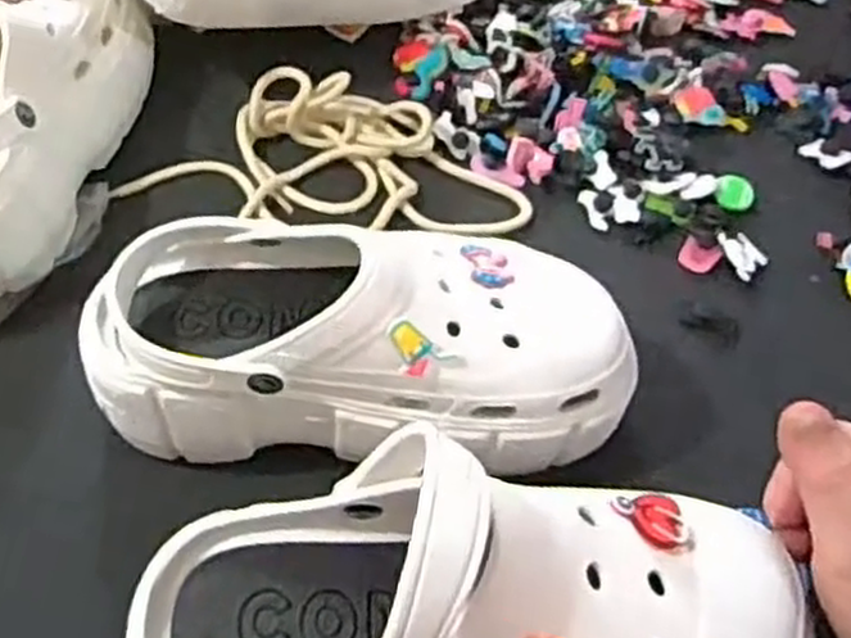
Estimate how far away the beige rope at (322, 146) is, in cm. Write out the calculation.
Edges: (111, 191), (531, 222)
Real size ~ 25.9 cm
Apparent size = sqrt((531 - 111)**2 + (222 - 191)**2) = 421 px
Focal length ~ 950 px
Depth = focal length * real size / apparent size = 950 * 25.9 / 421 = 58.4 cm
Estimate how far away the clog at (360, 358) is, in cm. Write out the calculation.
Edges: (77, 337), (637, 355)
Real size ~ 26.4 cm
Apparent size = sqrt((637 - 77)**2 + (355 - 337)**2) = 560 px
Depth = focal length * real size / apparent size = 950 * 26.4 / 560 = 44.8 cm
